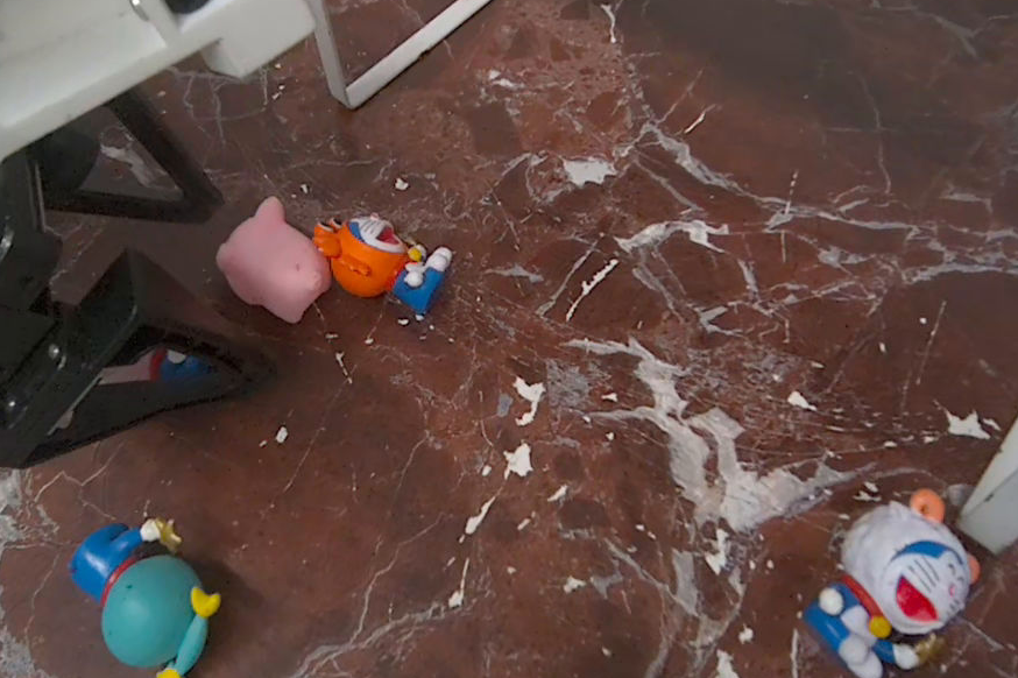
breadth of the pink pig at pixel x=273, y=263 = 1.6 inches.
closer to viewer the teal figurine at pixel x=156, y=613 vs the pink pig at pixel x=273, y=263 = The teal figurine.
